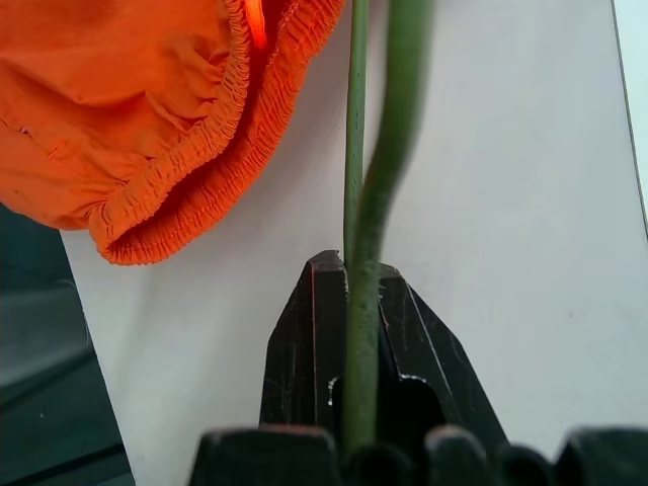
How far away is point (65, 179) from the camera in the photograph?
0.14m

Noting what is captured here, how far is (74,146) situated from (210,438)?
0.464 feet

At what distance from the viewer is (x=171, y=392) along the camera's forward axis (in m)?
0.23

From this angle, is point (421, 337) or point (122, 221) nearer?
point (421, 337)

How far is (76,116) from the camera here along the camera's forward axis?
0.15 meters

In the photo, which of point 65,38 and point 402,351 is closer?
point 402,351

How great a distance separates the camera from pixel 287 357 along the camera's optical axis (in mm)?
63

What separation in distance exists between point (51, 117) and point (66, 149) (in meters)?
0.02

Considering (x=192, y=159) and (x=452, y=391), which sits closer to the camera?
(x=452, y=391)

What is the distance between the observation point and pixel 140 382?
0.23 meters

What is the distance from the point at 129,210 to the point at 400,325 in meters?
0.10

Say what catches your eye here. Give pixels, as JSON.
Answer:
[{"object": "wire", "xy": [355, 334]}]

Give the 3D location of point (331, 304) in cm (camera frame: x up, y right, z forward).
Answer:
(-1.1, 0.2, 6.9)

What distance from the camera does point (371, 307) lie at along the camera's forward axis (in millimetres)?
68

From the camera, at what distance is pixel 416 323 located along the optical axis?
67mm

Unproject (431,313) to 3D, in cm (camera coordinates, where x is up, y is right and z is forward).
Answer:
(-1.2, 1.9, 6.9)

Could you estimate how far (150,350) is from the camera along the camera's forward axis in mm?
229

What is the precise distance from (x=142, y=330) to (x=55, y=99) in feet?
0.42
